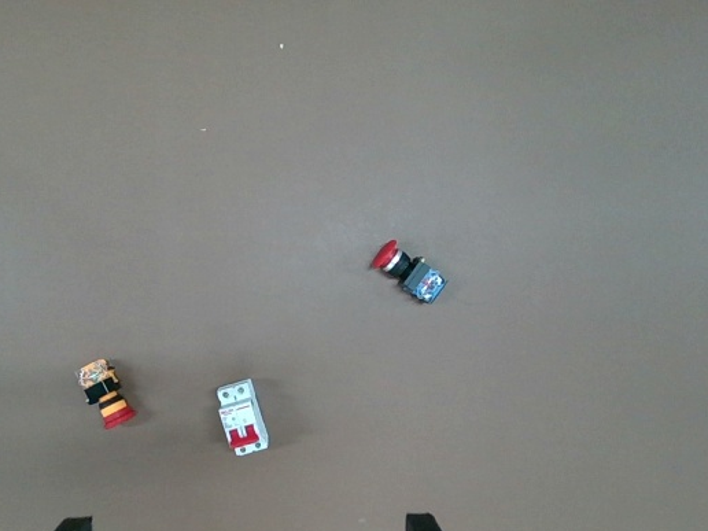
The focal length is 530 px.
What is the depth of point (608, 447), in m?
0.62
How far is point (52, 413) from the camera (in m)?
0.63
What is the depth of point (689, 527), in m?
0.63
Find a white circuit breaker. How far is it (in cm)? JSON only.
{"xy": [240, 408], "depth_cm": 56.4}
